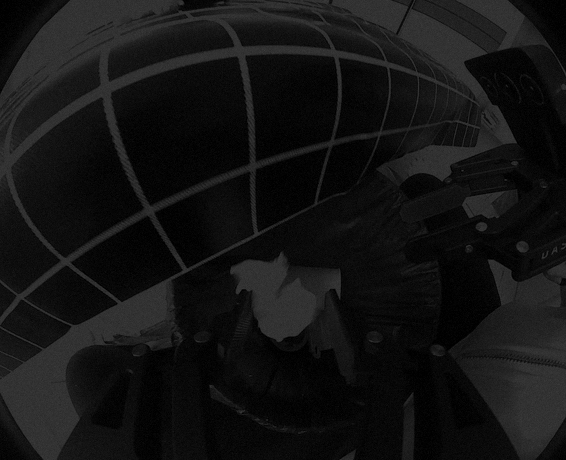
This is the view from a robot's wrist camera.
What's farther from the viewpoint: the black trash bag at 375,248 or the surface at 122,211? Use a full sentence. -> Given the black trash bag at 375,248 and the surface at 122,211, the farther one from the lens is the black trash bag at 375,248.
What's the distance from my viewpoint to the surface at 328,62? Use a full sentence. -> By my estimate, the surface at 328,62 is 70 mm from the camera.
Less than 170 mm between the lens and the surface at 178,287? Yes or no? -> yes
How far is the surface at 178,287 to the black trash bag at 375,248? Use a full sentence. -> The surface at 178,287 and the black trash bag at 375,248 are 195 mm apart.
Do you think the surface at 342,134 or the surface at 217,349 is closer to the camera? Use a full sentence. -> Checking the surface at 342,134 against the surface at 217,349, the one with less depth is the surface at 217,349.
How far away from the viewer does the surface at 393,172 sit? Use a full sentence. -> The surface at 393,172 is at a depth of 430 mm.
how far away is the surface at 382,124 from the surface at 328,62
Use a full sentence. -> Measured in 3D, the distance from the surface at 328,62 to the surface at 382,124 is 65 mm.
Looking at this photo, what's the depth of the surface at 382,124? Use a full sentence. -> In camera coordinates, the surface at 382,124 has a depth of 118 mm.
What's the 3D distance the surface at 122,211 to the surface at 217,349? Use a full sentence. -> The distance of the surface at 122,211 from the surface at 217,349 is about 62 mm.
